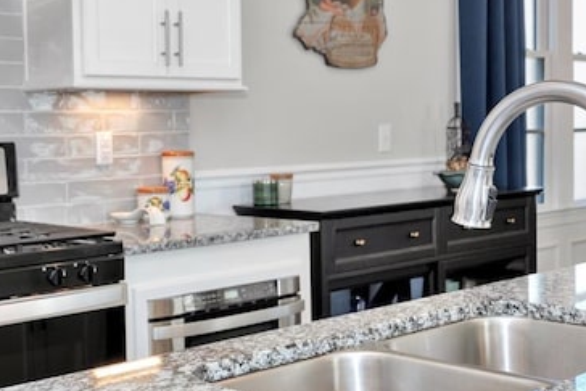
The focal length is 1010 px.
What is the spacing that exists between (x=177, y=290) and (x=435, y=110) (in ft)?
7.34

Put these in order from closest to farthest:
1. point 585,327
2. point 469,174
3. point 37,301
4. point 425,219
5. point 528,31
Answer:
1. point 469,174
2. point 585,327
3. point 37,301
4. point 425,219
5. point 528,31

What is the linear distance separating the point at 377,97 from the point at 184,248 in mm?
1812

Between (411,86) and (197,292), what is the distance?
2.03 metres

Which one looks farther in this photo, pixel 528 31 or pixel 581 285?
pixel 528 31

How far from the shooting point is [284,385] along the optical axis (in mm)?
1563

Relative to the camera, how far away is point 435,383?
1.58m

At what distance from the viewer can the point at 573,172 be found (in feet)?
19.0

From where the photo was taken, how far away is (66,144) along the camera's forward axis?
3.36 m

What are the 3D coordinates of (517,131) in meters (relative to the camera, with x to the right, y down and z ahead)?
(1.09, -0.31, 4.94)

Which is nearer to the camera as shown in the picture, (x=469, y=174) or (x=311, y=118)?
(x=469, y=174)

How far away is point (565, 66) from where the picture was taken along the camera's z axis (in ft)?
18.8

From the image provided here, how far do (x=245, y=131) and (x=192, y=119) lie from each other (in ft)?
0.93

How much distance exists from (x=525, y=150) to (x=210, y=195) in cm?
190

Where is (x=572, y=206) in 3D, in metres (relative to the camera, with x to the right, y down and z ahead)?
(1.55, 0.06, 5.70)

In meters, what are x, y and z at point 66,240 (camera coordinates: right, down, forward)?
(-0.62, 0.12, 2.74)

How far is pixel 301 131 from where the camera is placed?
13.8 ft

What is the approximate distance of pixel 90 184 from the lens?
11.3 feet

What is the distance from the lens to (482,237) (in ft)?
13.4

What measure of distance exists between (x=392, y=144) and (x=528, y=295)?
269 centimetres

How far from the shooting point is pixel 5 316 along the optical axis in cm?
249

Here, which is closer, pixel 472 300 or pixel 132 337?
pixel 472 300

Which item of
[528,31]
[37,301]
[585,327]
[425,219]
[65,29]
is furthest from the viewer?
[528,31]
